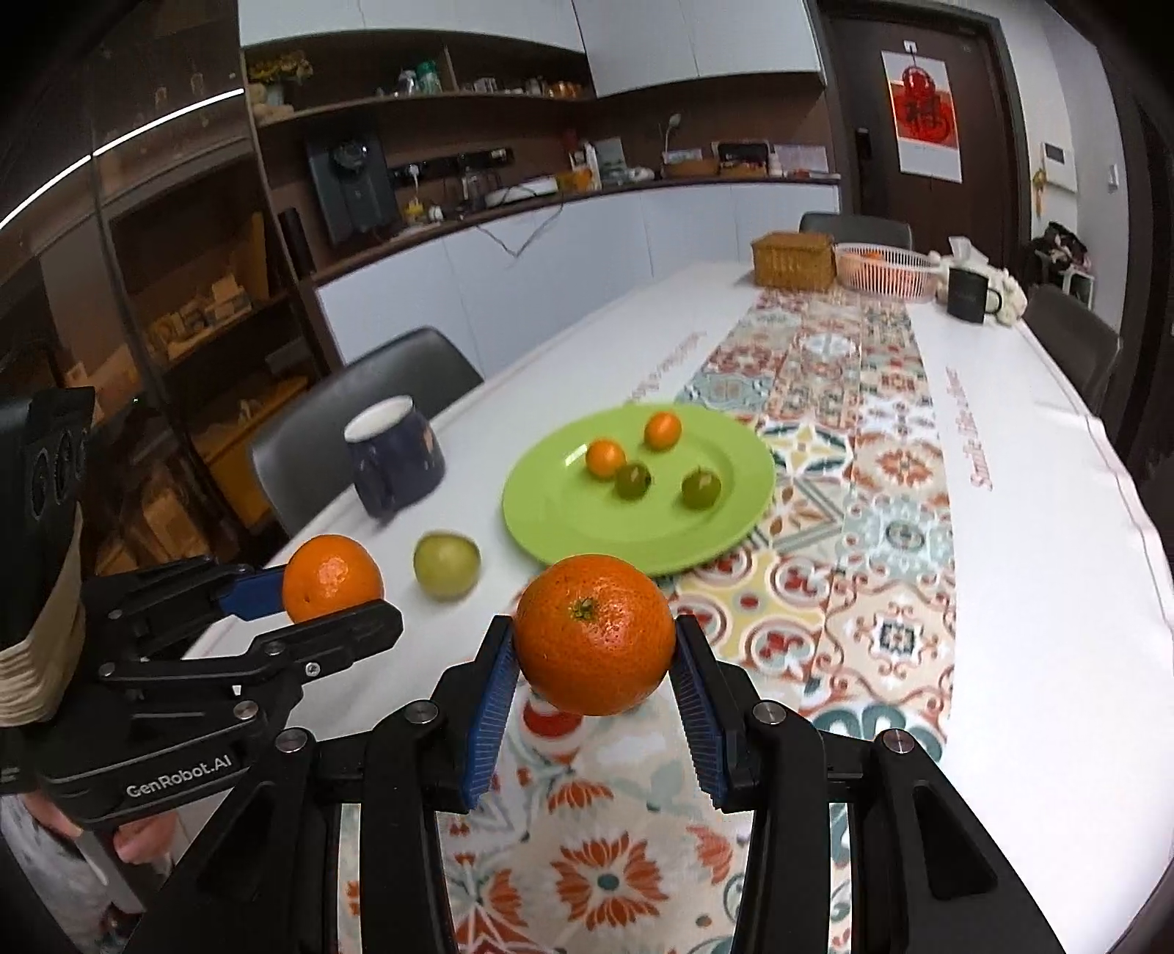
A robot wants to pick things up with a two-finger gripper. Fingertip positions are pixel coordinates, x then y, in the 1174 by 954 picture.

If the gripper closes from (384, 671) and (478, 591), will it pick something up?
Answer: No

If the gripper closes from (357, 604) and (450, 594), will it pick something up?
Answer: No

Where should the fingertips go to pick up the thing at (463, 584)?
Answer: [[412, 573], [498, 575]]

